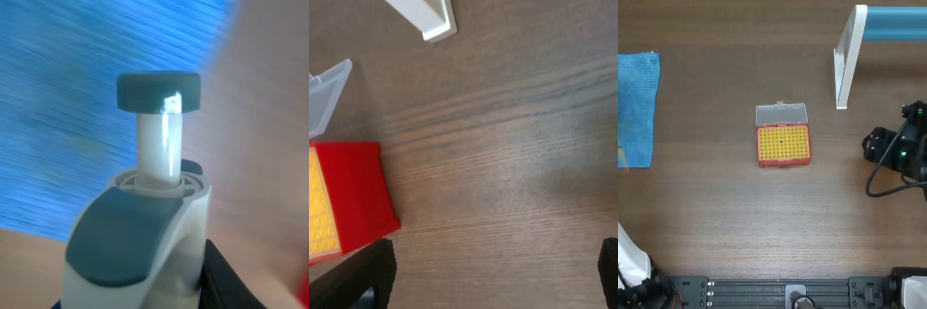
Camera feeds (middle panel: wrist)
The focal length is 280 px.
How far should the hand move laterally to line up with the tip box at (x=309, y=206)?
14.4 cm to the left
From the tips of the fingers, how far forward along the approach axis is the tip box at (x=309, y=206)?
9.2 cm
